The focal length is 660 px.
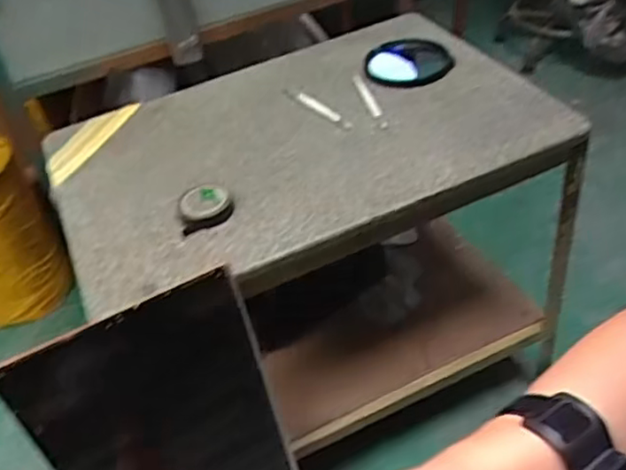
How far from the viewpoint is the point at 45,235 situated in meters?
1.28

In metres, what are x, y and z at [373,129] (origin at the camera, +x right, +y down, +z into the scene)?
(0.077, -0.136, 0.846)

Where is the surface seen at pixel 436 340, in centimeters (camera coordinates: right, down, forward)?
(19.7, 16.7, 104.7)

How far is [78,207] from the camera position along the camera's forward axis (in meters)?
0.77

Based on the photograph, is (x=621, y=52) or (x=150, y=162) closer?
(x=150, y=162)

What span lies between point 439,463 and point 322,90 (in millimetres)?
650

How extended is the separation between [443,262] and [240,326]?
1.718 ft

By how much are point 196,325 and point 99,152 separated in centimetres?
32.0

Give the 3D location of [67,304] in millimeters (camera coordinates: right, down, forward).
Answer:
(-516, 146, 1379)

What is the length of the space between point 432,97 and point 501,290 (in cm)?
39.7

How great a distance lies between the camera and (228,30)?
985 mm

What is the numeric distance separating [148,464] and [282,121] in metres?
0.46

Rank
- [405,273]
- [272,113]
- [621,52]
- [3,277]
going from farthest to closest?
[621,52] → [3,277] → [405,273] → [272,113]

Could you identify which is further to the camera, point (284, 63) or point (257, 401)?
point (284, 63)

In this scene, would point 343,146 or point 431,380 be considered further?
point 431,380

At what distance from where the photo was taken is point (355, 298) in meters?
1.10

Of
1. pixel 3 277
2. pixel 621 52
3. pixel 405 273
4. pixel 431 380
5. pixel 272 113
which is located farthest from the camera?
pixel 621 52

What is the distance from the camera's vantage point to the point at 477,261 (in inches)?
47.27

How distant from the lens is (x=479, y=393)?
1103 mm

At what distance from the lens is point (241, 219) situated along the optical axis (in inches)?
28.80

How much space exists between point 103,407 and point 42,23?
1.851 feet

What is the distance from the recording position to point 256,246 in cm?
69.8

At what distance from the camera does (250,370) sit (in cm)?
78.7
